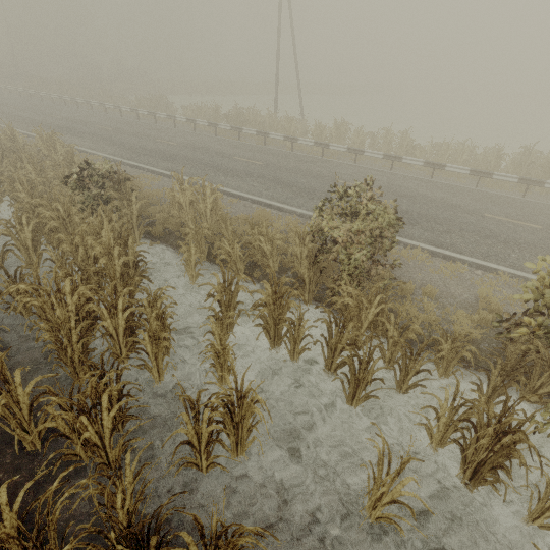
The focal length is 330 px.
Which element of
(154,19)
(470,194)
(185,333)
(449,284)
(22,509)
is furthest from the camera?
(154,19)

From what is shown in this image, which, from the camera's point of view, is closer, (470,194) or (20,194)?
(20,194)

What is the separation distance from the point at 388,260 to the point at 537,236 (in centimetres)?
538

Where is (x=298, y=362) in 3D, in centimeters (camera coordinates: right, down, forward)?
(49, 171, 656)

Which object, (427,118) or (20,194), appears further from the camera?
(427,118)

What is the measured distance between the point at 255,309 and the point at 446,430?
367 centimetres

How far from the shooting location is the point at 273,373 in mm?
6318

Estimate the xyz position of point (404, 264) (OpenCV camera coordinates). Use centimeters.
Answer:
(367, -32, 902)

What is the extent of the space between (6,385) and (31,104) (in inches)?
1332

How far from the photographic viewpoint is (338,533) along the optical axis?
428cm

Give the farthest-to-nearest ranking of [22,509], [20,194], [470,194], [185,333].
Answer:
[470,194] → [20,194] → [185,333] → [22,509]

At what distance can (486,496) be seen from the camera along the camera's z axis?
4.66 meters

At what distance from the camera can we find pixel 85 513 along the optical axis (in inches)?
172

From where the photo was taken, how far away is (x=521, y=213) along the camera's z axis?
11.7 m

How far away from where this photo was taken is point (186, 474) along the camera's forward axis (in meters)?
4.80

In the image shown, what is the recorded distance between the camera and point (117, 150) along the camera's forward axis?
56.2 ft

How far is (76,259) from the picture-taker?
24.4 ft

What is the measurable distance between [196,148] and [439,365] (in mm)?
16397

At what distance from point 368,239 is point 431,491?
437 centimetres

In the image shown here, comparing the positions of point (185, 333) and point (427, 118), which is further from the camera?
point (427, 118)

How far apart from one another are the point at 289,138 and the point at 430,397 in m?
16.3
